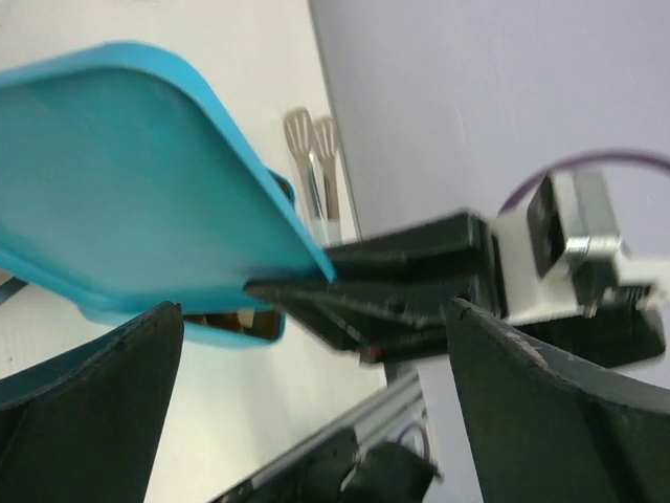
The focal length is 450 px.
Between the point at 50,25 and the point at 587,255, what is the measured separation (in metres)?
0.442

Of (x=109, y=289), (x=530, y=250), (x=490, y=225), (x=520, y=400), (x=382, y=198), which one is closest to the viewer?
(x=520, y=400)

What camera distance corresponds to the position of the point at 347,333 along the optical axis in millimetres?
270

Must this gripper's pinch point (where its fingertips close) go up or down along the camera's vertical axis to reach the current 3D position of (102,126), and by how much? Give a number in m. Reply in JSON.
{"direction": "up", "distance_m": 0.059}

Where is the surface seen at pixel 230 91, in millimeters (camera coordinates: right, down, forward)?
(-125, -191, 536)

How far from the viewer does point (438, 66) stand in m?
0.693

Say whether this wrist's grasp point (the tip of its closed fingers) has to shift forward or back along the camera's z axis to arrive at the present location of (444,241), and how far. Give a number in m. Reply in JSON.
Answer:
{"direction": "forward", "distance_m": 0.088}

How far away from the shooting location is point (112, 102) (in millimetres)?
131

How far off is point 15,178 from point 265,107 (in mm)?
441

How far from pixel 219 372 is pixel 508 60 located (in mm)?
559

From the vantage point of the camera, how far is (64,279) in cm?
26.6

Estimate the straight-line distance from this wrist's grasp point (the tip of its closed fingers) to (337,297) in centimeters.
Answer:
8.6

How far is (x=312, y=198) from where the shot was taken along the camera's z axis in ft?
2.023

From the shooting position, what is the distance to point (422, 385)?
2.518 ft

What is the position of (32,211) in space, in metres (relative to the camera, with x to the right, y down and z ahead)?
(-0.132, -0.017, 0.191)

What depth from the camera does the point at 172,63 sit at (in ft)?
0.403

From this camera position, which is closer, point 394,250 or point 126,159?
point 126,159

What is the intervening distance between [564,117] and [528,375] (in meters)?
0.611

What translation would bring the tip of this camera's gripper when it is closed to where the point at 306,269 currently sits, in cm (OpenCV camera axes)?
(-0.8, -0.9, 9.1)

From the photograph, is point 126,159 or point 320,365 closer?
point 126,159

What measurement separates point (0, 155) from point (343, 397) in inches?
20.21

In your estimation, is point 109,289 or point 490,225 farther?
point 109,289

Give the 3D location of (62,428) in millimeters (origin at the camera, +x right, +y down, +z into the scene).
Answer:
(-48, 31, 77)

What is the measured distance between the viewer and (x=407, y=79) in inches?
28.46

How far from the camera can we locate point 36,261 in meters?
0.241

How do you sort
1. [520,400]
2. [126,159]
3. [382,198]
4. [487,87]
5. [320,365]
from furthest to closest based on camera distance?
[382,198]
[487,87]
[320,365]
[126,159]
[520,400]

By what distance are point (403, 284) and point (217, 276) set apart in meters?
0.105
